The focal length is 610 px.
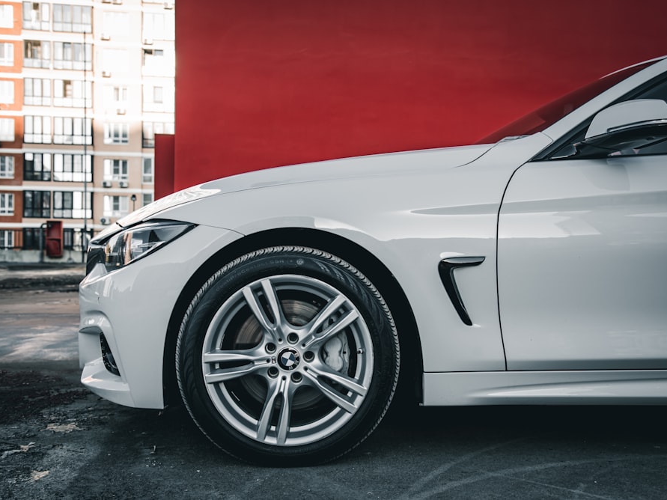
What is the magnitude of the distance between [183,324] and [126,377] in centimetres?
27

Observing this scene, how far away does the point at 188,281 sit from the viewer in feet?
6.70

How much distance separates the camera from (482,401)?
1982 millimetres

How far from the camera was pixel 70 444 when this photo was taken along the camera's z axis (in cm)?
226

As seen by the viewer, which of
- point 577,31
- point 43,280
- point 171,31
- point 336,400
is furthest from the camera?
point 171,31

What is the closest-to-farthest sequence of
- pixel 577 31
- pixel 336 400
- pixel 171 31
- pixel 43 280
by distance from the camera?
pixel 336 400 < pixel 577 31 < pixel 43 280 < pixel 171 31

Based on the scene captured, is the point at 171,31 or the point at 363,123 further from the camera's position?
the point at 171,31

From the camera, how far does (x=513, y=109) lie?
20.9 feet

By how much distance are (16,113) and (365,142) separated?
1867 inches

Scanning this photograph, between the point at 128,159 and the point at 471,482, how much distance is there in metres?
48.1

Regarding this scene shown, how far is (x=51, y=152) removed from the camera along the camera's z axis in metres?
45.9

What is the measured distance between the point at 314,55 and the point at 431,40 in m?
1.23

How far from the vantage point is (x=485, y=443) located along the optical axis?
2291 mm

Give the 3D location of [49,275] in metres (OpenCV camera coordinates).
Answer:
(-8.19, 0.72, 17.58)

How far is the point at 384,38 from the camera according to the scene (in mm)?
6406

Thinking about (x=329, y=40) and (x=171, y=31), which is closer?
(x=329, y=40)

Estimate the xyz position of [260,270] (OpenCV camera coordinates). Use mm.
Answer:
(-239, 68, 2012)

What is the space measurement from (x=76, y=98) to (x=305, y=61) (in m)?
44.9

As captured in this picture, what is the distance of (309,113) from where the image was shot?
6.37 meters

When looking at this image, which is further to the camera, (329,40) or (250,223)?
(329,40)

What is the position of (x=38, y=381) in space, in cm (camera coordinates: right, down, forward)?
(-163, 73, 337)

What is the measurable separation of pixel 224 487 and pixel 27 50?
52363 mm

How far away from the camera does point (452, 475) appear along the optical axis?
6.44ft
